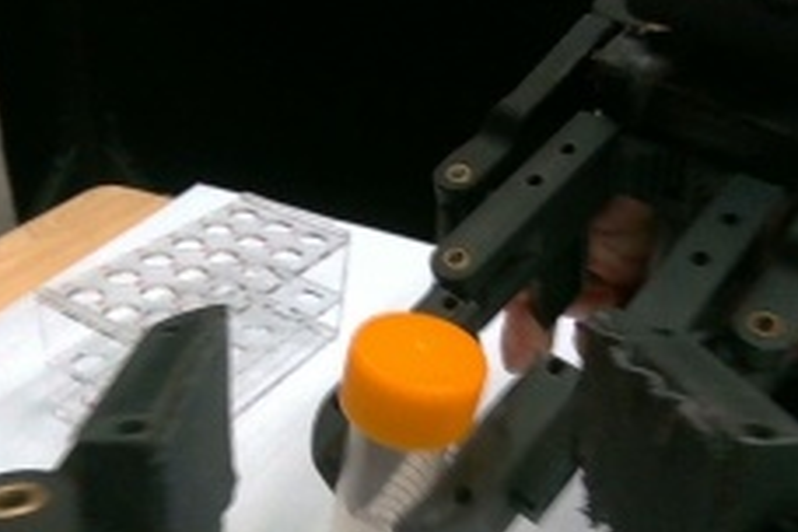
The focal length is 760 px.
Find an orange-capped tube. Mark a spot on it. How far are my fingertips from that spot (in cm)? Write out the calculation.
Where the fingertips would meet: at (400, 391), depth ≈ 11.4 cm
Orange-capped tube: at (414, 362), depth ≈ 11.3 cm
Forward = object depth - fingertip depth = 11.3 - 11.4 = -0.1 cm
Right of the fingertips ≈ 0.2 cm
Down from the fingertips ≈ -0.4 cm
Total distance = √(forward² + right² + down²) = √((-0.1)² + 0.2² + (-0.4)²) = 0.5 cm
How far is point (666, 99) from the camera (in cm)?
15.5
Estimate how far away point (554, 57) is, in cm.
17.2
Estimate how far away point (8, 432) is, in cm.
38.0
